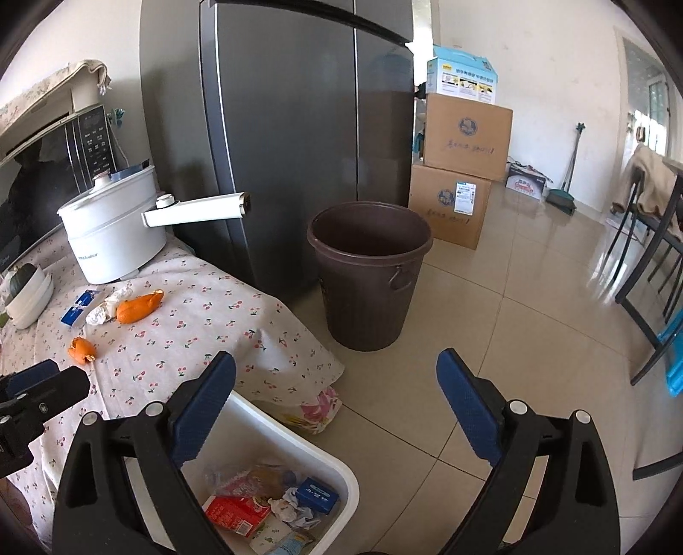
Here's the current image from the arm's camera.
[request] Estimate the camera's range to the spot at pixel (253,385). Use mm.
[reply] The spot at pixel (253,385) has a depth from the camera of 335 millimetres.
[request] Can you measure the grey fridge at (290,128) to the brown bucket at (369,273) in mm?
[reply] The brown bucket at (369,273) lies at a distance from the grey fridge at (290,128) of about 350 millimetres.
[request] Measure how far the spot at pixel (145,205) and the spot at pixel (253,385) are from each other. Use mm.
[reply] From the spot at pixel (145,205) to the spot at pixel (253,385) it is 373 millimetres.
